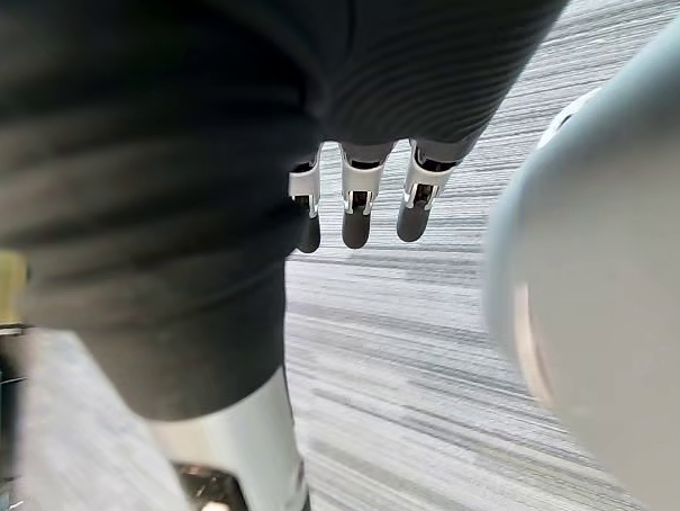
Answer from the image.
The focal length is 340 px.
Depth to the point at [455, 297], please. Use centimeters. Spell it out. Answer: Fifty-nine centimetres.
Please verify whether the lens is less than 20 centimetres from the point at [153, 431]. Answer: Yes.
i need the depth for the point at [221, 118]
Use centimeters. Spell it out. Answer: Five centimetres.
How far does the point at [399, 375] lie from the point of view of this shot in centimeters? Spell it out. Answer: Sixty-five centimetres.
